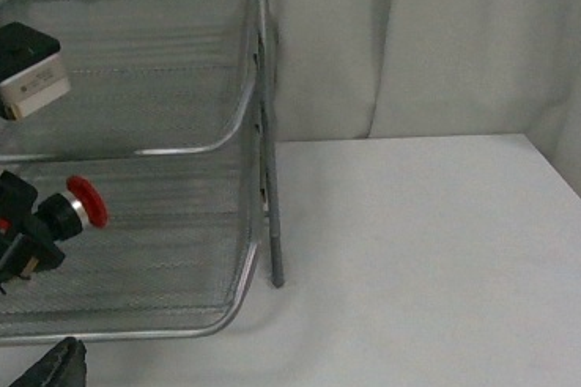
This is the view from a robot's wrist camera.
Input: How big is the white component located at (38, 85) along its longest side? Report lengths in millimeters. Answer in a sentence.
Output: The length of the white component located at (38, 85) is about 35 millimeters.
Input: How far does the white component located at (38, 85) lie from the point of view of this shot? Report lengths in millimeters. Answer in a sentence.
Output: From where the picture was taken, the white component located at (38, 85) is about 302 millimeters away.
